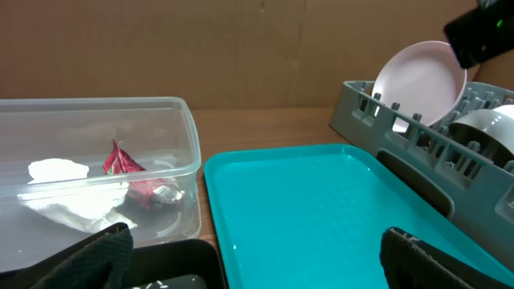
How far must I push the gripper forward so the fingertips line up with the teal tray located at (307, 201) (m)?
0.228 m in the pointing direction.
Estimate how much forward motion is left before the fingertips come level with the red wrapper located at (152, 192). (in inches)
Approx. 5.2 in.
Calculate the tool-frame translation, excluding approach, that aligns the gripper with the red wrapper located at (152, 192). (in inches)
It's 3.9 in to the left and 3.0 in down.
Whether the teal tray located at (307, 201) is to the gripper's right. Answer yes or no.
Yes
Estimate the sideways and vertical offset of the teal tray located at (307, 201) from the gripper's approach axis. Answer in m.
The sideways and vertical offset from the gripper's axis to the teal tray located at (307, 201) is 0.071 m to the right and 0.162 m down.
